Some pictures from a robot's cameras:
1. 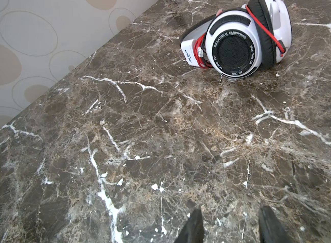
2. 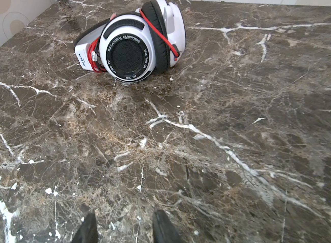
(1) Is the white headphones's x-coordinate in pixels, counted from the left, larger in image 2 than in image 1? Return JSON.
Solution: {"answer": "no"}
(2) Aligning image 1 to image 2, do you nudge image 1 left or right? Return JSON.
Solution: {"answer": "left"}
